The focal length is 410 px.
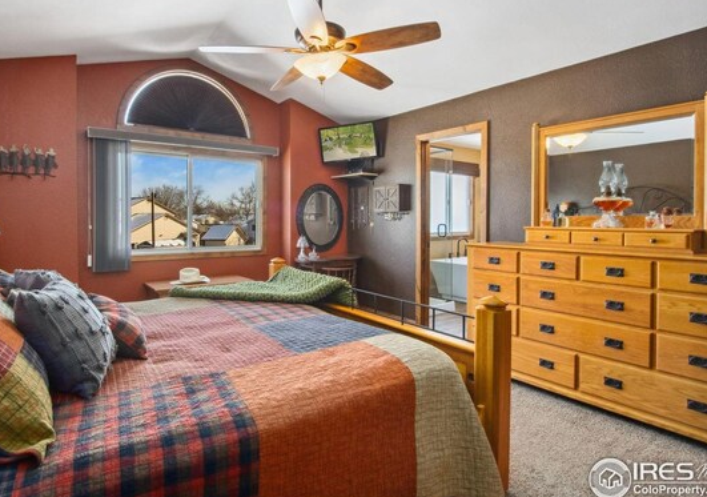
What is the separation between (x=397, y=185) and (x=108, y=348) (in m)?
3.52

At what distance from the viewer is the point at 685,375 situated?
7.65 feet

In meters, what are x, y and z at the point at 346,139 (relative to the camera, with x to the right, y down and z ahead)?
(-0.09, -1.29, 4.81)

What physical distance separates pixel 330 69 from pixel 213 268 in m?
2.81

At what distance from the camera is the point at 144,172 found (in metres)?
4.04

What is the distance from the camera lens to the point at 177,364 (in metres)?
1.45

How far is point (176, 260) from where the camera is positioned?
13.7ft

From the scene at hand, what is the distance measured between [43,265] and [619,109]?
15.0 ft

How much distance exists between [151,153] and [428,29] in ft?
10.4

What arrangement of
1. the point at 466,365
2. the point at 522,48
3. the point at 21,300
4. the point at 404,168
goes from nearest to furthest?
1. the point at 21,300
2. the point at 466,365
3. the point at 522,48
4. the point at 404,168

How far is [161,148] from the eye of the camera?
13.2 feet

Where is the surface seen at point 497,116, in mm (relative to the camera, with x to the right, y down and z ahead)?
(1244, -1154, 3662)

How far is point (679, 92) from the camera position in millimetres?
2687

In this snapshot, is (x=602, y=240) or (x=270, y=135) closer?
(x=602, y=240)

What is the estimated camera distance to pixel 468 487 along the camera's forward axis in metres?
1.54

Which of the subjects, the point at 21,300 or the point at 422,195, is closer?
the point at 21,300

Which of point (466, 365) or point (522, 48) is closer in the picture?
point (466, 365)

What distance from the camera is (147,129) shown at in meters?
3.88

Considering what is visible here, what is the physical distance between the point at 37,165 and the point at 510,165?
12.9 feet

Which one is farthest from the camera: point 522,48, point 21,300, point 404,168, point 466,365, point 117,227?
point 404,168

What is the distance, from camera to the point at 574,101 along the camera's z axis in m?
3.17

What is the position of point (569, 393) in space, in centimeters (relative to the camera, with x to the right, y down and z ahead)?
(138, 94, 278)

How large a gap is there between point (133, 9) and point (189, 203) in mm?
1959
